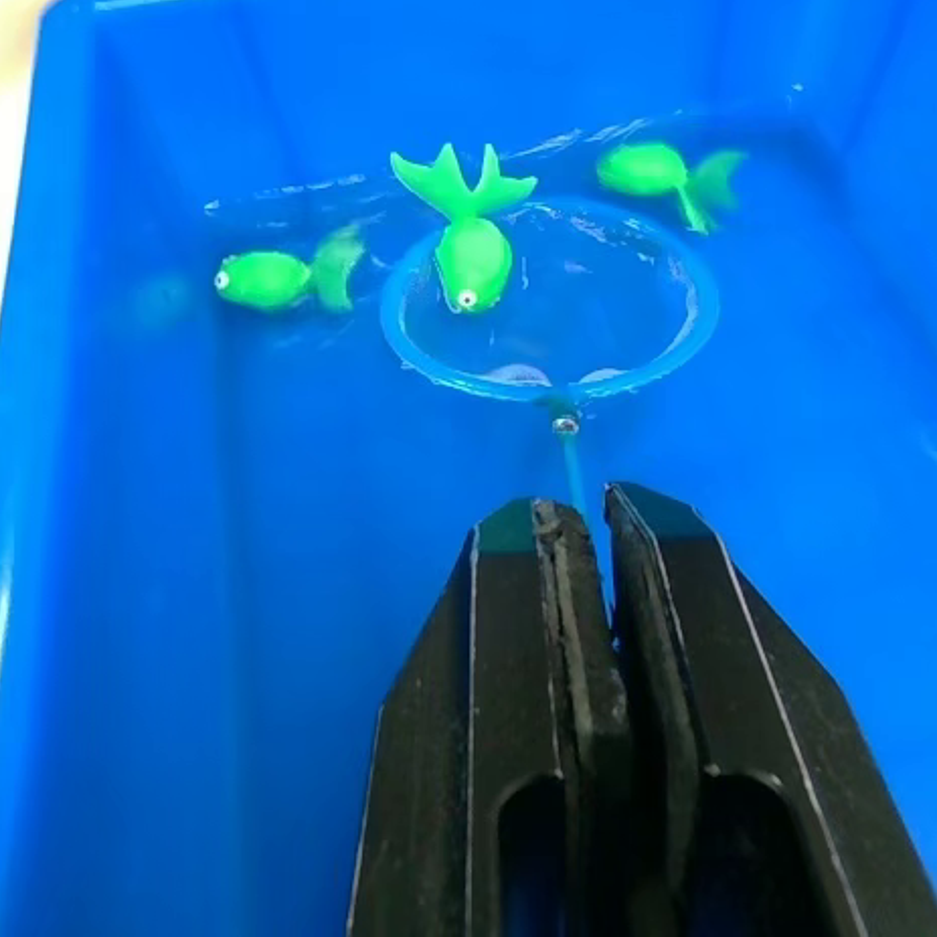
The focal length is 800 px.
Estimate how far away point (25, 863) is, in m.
0.078
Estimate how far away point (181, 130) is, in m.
0.192
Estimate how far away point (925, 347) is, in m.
0.194
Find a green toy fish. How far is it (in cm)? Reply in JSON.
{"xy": [634, 168], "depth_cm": 21.3}
